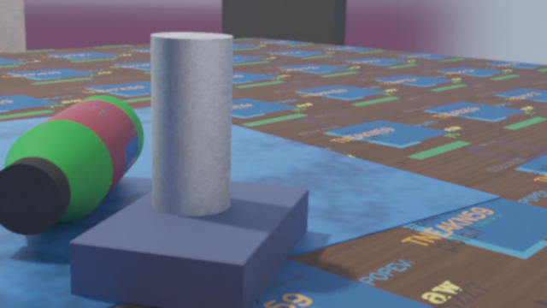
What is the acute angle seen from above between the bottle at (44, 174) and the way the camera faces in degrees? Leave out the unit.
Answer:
1
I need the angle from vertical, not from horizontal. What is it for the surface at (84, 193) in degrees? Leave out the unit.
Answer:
12
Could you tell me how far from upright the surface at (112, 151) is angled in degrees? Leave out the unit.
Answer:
19
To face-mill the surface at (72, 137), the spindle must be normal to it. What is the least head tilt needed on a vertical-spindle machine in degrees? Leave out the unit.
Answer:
35
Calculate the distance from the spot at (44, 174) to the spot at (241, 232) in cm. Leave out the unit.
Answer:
8.4
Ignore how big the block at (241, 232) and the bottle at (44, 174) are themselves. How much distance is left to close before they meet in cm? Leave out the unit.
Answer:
2.2
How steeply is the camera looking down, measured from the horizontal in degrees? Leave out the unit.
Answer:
13
